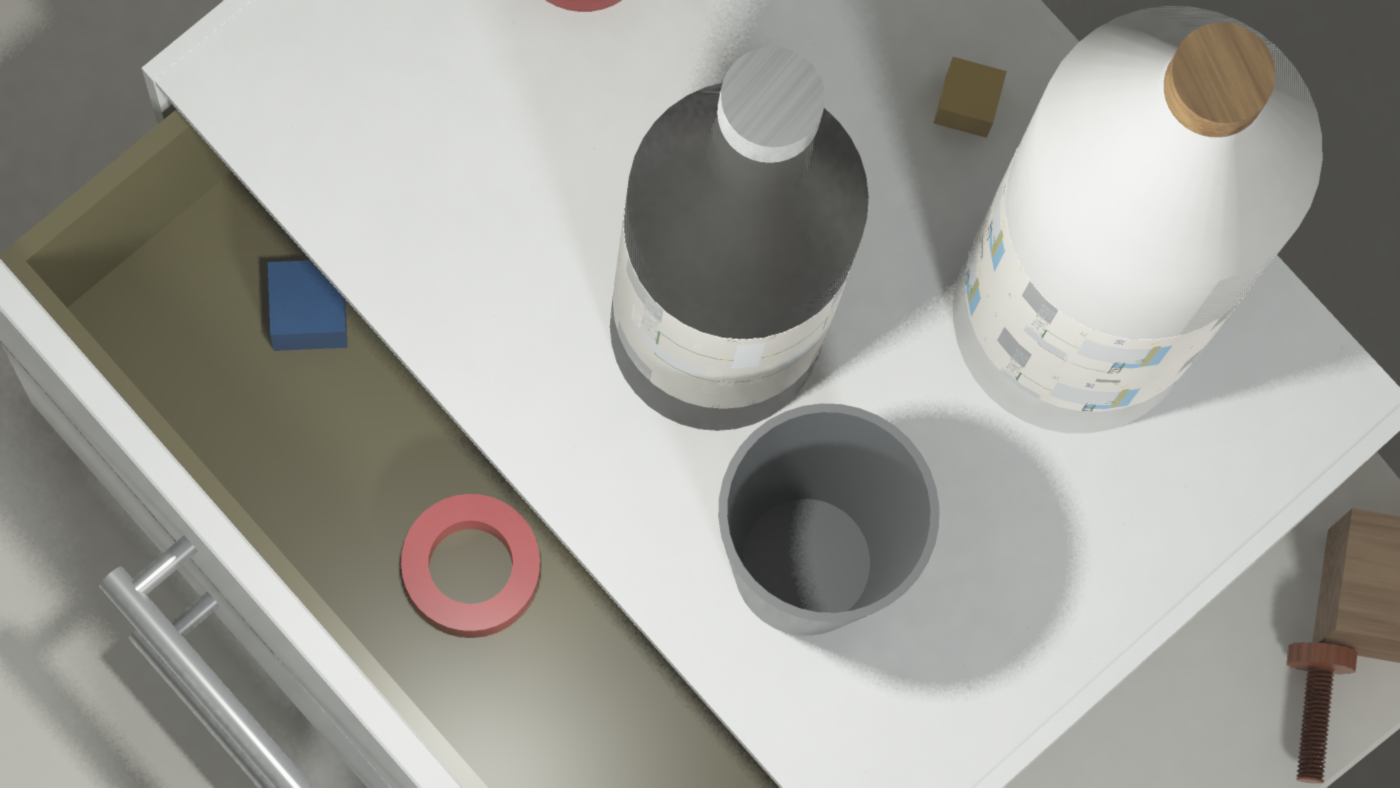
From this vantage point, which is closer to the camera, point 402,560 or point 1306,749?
point 402,560

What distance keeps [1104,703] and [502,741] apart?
0.951 ft

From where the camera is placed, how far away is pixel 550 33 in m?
1.525

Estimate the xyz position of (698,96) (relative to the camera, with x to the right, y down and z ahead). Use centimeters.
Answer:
(0.0, -9.3, 132.0)

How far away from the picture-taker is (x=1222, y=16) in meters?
1.292

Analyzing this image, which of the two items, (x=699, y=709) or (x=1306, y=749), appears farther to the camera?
(x=1306, y=749)

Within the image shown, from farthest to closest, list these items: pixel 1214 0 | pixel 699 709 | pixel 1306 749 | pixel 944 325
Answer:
pixel 1214 0 → pixel 1306 749 → pixel 699 709 → pixel 944 325

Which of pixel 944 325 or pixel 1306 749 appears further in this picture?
pixel 1306 749

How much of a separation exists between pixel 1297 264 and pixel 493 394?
105.1 centimetres

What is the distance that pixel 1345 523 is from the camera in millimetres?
1738

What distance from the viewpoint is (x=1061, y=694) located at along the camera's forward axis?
1.486 meters

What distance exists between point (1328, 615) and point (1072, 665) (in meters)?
0.283

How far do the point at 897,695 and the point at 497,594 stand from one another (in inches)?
7.31

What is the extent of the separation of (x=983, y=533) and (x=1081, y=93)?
0.267 m

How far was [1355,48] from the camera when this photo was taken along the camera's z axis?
2486 mm

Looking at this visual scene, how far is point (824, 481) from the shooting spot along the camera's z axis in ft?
4.820

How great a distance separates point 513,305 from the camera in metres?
1.504

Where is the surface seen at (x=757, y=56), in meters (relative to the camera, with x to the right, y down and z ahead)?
(0.017, -0.097, 1.214)

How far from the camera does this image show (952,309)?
1.512 meters

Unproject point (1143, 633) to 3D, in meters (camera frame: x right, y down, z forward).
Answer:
(0.157, 0.085, 1.492)

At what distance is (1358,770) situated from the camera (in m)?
2.398

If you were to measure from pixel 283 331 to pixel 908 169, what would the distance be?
25.3 cm

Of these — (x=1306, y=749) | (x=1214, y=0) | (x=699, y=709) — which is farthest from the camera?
(x=1214, y=0)
